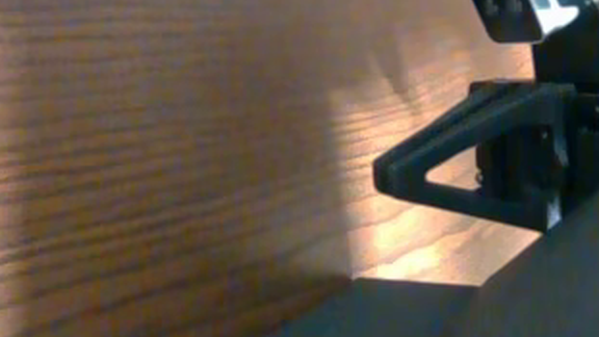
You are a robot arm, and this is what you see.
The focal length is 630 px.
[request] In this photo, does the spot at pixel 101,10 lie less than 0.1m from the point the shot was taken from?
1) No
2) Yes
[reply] 1
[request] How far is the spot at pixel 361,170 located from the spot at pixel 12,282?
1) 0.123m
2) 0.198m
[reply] 2
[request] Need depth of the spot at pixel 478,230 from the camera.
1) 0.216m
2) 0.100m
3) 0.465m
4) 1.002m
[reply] 3
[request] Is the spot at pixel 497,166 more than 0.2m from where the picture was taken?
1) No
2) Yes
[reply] 2
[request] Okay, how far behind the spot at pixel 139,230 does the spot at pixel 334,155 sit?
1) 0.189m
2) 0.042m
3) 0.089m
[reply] 3
